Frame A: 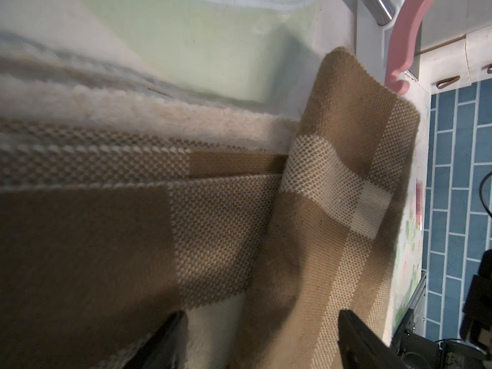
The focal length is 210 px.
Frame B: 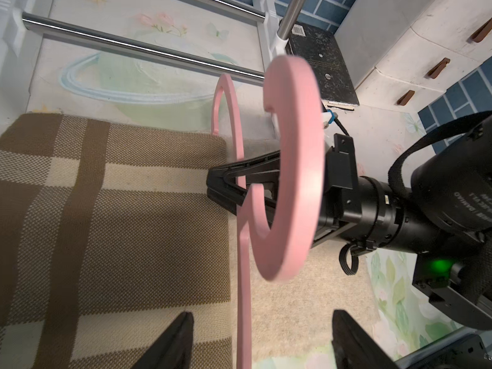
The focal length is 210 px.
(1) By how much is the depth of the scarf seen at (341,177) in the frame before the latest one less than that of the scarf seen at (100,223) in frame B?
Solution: 3.4 inches
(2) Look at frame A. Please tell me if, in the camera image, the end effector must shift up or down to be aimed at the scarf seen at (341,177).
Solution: up
